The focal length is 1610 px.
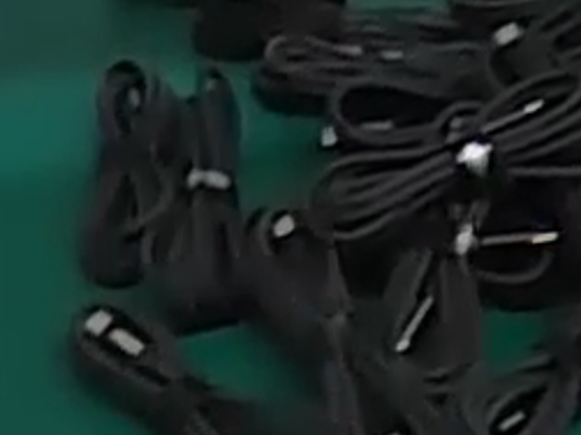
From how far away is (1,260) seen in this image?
0.580 m

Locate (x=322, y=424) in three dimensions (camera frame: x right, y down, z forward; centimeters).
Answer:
(1.0, 6.4, 50.1)

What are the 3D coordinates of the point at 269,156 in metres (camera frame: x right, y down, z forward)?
(-0.008, -0.024, 0.642)

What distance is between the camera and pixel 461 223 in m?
0.563

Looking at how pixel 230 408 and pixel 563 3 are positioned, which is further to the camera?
pixel 563 3

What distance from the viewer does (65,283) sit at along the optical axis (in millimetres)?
576

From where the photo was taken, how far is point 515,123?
561 millimetres

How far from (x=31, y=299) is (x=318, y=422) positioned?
12.4cm

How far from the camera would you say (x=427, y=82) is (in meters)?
0.625

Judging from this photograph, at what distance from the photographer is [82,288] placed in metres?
0.574

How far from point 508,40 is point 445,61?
0.162ft

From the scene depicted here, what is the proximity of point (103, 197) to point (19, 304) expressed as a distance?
1.94 inches

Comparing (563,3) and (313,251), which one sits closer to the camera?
(313,251)

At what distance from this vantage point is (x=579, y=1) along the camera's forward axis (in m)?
0.653

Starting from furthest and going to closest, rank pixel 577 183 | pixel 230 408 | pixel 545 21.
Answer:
pixel 545 21, pixel 577 183, pixel 230 408

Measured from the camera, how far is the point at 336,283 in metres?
0.543

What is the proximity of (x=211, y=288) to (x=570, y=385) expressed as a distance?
0.403 ft

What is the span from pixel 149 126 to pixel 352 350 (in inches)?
5.08

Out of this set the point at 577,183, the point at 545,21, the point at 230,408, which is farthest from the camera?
the point at 545,21

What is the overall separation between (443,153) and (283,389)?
99 mm

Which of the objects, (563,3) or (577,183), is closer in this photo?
(577,183)

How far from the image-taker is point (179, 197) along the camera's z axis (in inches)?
22.60

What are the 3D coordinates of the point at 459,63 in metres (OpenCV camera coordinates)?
(0.066, -0.060, 0.639)
